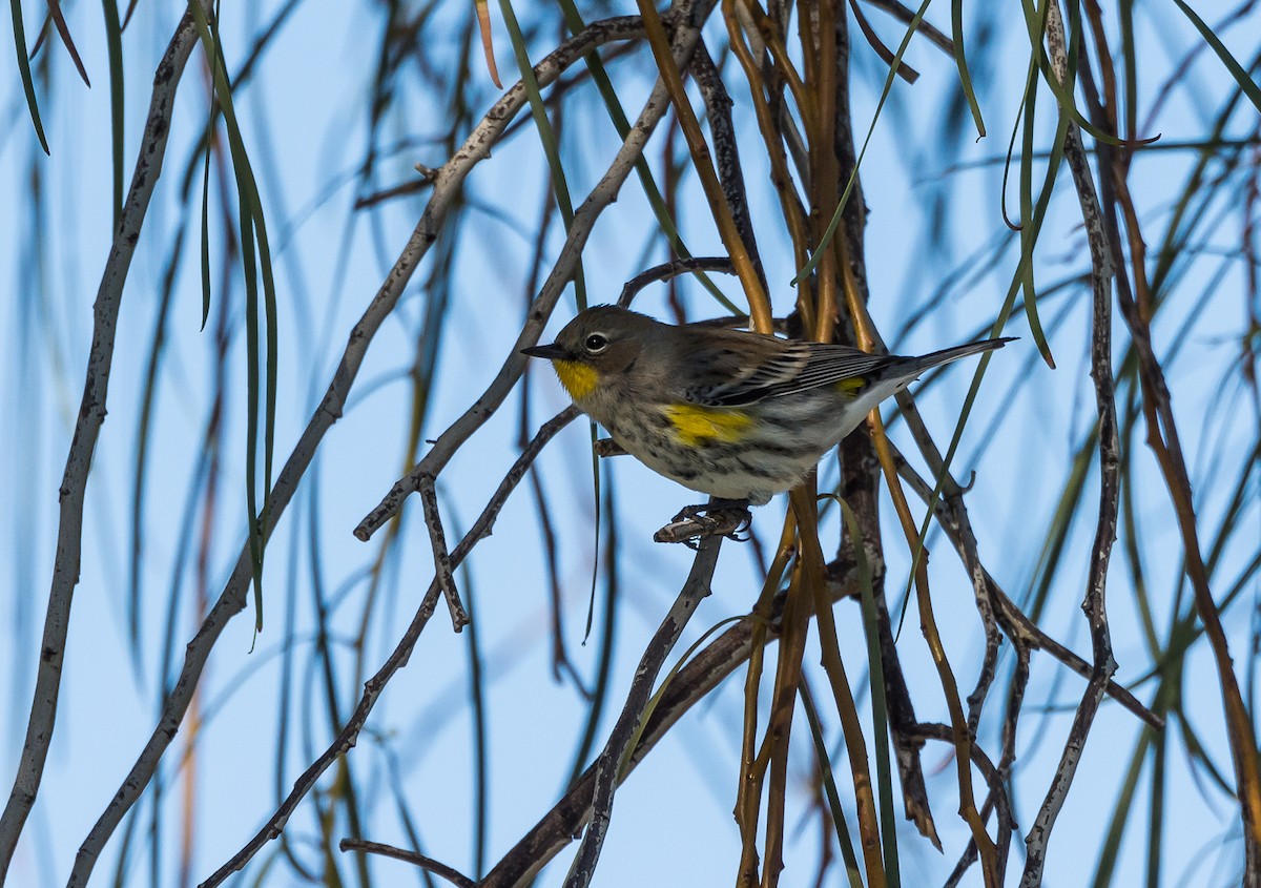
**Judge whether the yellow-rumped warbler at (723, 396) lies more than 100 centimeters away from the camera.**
no

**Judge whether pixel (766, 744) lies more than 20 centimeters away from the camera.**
yes

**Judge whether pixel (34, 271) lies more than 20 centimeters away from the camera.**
yes

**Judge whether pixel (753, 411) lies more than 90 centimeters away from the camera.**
no

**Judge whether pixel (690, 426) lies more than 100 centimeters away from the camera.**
no

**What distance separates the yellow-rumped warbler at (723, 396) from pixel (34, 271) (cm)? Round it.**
approximately 20 centimeters

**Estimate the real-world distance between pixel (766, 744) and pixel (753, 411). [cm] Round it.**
approximately 20 centimeters

